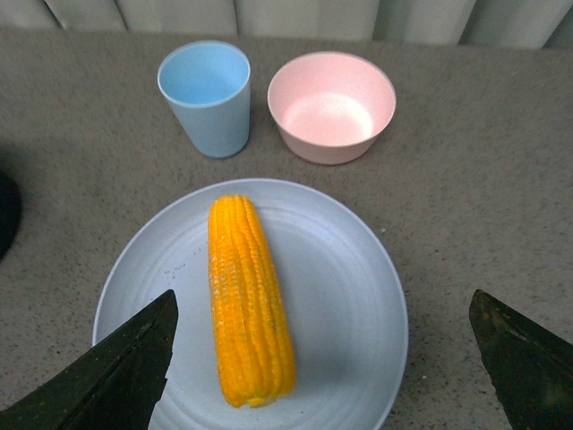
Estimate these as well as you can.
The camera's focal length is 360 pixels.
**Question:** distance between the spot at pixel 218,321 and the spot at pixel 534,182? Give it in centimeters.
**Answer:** Roughly 31.7 centimeters in a straight line.

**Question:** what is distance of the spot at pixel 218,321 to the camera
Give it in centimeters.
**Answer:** Looks like 23.3 centimeters.

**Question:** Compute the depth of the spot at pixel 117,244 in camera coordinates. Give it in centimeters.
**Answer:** Depth: 31.2 centimeters.

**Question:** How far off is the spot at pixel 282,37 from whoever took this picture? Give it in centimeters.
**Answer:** I'd estimate 43.7 centimeters.

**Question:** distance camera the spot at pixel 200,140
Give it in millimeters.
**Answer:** Close to 325 millimeters.

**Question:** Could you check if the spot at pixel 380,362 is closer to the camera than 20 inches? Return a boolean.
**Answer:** True

